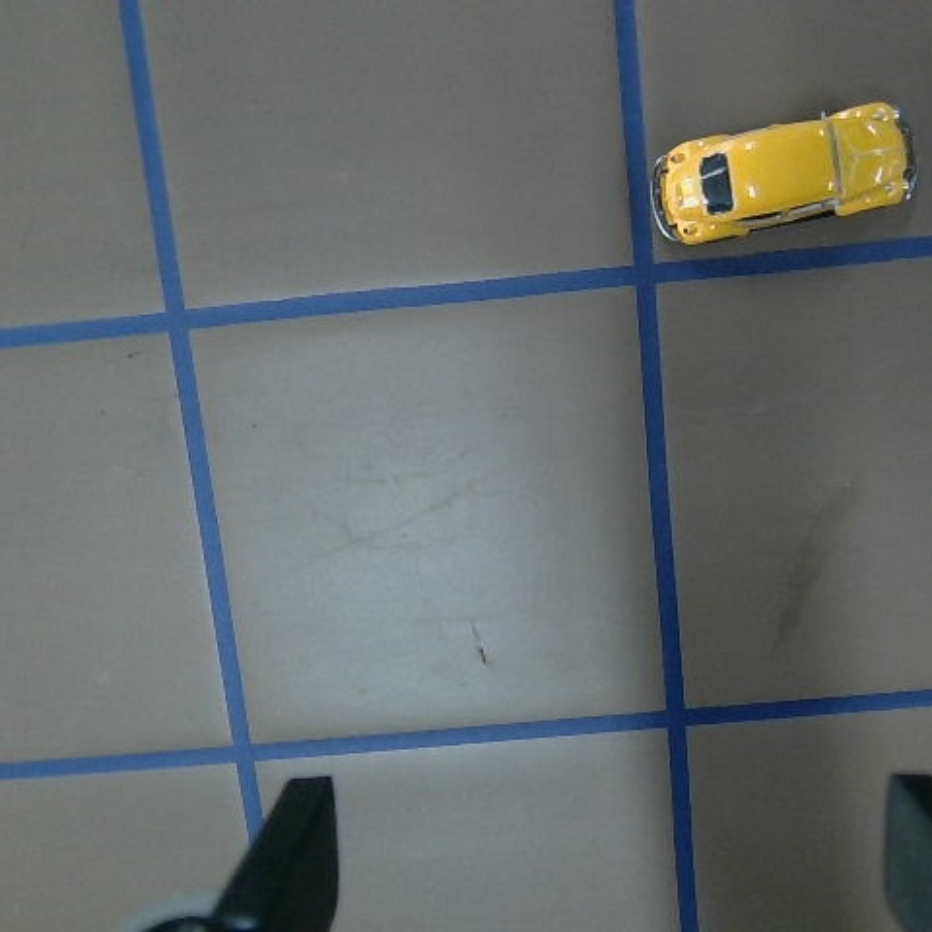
### Looking at the picture, what's the actual width of the car? Use centimetres.
about 4.3cm

### The car is how far from the camera? Use centimetres.
about 41.4cm

### how long is the car
Use centimetres.
about 12.2cm

